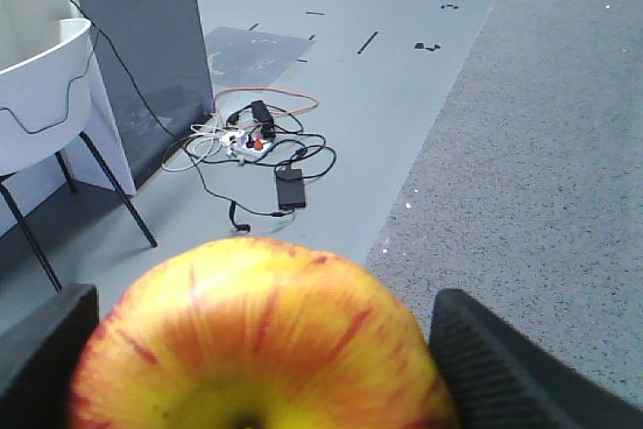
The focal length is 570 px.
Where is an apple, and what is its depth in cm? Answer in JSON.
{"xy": [255, 360], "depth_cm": 9.3}
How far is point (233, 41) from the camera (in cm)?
320.3
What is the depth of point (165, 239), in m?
1.964
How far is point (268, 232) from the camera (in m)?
1.935
